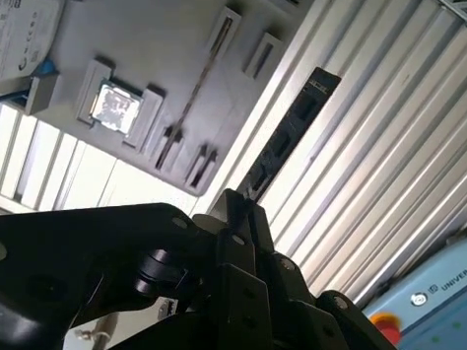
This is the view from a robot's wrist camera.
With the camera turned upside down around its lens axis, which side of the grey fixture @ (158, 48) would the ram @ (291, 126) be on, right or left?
left

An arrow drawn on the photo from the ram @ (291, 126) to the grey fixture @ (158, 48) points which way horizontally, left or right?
left

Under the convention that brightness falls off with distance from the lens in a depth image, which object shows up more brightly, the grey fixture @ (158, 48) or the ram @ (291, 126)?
the ram

